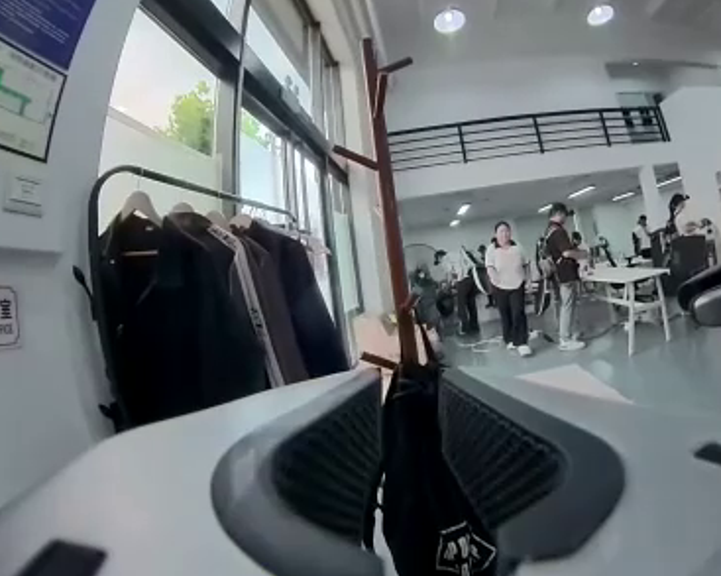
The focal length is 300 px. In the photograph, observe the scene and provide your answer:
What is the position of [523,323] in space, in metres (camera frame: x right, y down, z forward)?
(1.881, 0.474, 3.185)

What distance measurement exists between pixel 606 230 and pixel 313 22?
6135mm

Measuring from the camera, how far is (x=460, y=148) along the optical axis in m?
4.571

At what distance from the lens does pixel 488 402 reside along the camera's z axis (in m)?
0.077

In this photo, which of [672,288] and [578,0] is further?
[578,0]

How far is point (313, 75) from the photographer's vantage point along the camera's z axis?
3058mm

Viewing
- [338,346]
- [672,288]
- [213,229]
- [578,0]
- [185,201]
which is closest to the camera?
[213,229]

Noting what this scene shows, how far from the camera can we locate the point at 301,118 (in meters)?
2.339

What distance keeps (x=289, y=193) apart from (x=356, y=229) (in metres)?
1.887

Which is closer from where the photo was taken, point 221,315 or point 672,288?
point 221,315

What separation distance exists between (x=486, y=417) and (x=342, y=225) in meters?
3.862

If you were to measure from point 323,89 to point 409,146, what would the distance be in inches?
79.35

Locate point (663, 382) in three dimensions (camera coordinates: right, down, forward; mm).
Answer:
(2129, 821, 1517)

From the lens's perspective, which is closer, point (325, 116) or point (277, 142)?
point (277, 142)

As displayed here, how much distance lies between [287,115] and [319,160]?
87.6cm

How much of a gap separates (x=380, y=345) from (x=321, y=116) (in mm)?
2681

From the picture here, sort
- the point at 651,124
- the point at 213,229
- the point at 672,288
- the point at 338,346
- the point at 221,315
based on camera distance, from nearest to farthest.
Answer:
the point at 221,315 < the point at 213,229 < the point at 338,346 < the point at 672,288 < the point at 651,124

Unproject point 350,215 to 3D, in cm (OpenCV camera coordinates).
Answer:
(-15.1, -101.2, 407.6)

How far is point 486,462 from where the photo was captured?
0.253 ft

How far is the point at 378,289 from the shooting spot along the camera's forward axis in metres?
4.089

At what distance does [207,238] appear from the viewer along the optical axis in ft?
2.465

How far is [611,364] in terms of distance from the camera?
2.099 meters

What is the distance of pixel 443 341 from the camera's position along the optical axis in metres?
4.078
